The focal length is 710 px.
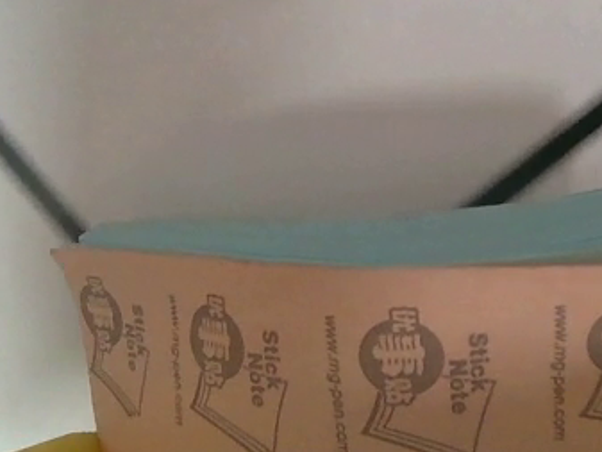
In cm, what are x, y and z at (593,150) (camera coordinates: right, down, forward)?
(3.9, -1.0, 8.9)

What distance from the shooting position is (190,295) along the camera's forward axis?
0.254 ft

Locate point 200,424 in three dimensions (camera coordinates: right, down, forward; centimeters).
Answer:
(-1.1, 2.3, 8.2)

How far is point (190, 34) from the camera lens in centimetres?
9.8

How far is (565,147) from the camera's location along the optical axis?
90 mm

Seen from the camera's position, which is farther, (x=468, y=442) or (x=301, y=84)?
(x=301, y=84)

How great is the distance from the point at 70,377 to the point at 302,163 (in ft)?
0.165

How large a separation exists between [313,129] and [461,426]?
0.144ft

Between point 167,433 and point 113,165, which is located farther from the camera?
point 113,165

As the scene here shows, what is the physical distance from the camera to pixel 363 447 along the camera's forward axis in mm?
78

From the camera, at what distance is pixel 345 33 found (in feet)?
0.307

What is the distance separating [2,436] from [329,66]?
7.9cm

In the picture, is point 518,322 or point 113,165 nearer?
point 518,322

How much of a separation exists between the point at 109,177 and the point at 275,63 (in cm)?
3.0

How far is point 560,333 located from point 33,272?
0.256 ft

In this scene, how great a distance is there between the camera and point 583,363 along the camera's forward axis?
71 millimetres

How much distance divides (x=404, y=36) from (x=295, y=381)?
46 mm

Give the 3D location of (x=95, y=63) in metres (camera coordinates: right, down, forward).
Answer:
(-0.029, -0.023, 0.102)

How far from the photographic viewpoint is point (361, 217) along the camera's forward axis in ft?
0.320

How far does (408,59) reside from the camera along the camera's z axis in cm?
9.2

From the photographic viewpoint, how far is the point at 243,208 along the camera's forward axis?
0.332 feet
